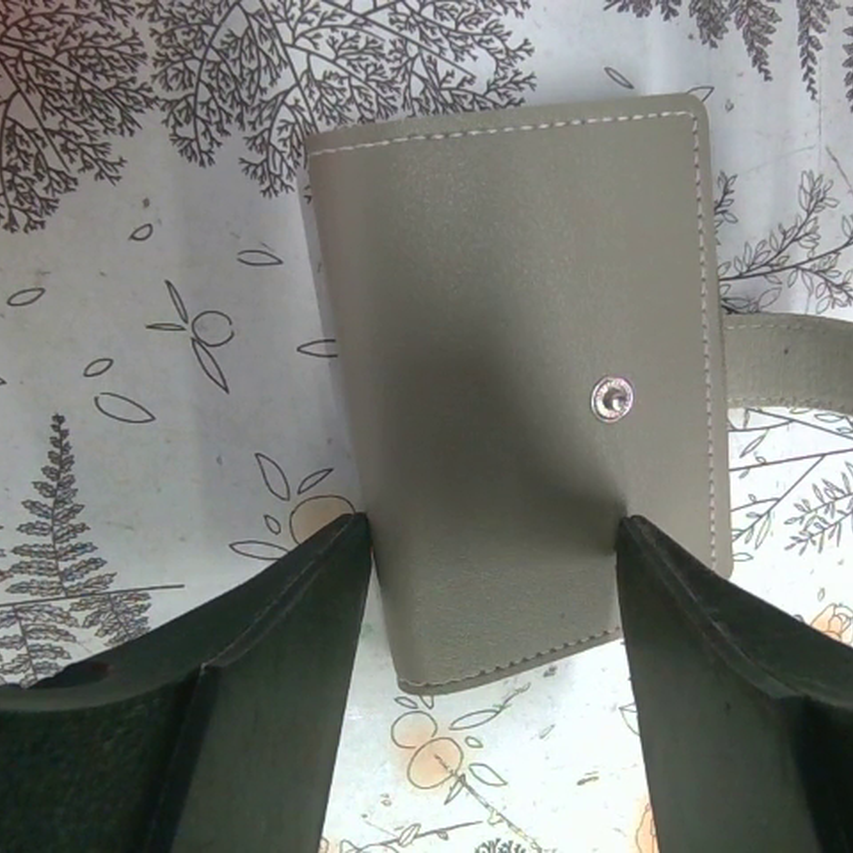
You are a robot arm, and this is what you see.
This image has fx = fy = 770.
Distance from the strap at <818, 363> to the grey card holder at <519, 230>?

71 millimetres

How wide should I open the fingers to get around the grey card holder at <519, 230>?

72 millimetres

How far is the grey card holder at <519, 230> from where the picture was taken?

131 millimetres

